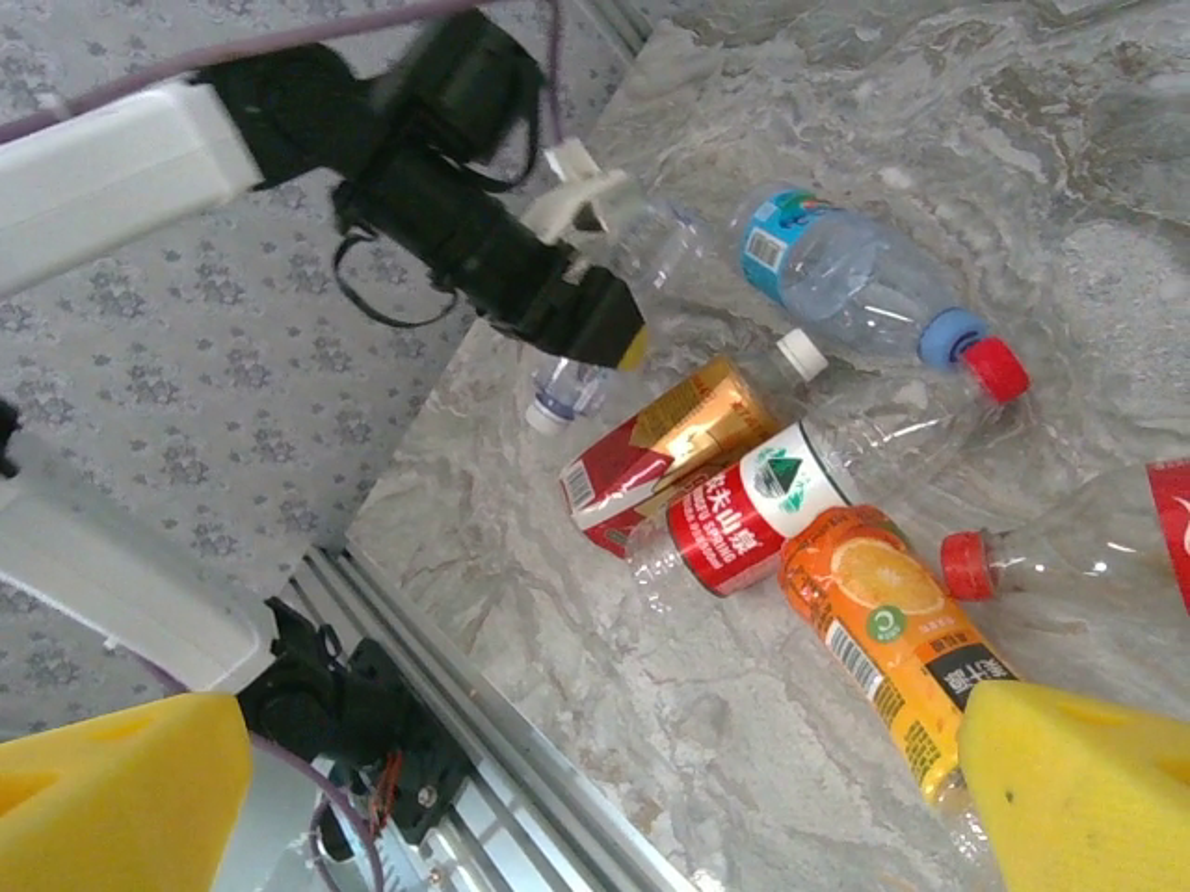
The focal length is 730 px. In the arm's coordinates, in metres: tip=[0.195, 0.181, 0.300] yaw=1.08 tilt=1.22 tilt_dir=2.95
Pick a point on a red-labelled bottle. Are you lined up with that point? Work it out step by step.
Red-labelled bottle: pixel (1109, 547)
Spot straight below the gripper: below the image
Error right in the image ≈ 0.061 m
Error up in the image ≈ 0.107 m
Image right, in the arm's axes = (cos(yaw), sin(yaw)) = (cos(1.08), sin(1.08)) = (0.471, 0.882)
Image up, in the arm's axes = (-sin(yaw), cos(yaw)) = (-0.882, 0.471)
Move = error right × image right + error up × image up = 0.061 × (0.471, 0.882) + 0.107 × (-0.882, 0.471) = (-0.066, 0.104) m
Target = tip + move = (0.195, 0.181) + (-0.066, 0.104) = (0.129, 0.285) m
Distance to move = √((-0.066)² + 0.104²) = 0.123 m
Lined up (within 0.02 m)? 0.123 ≥ 0.02, so no
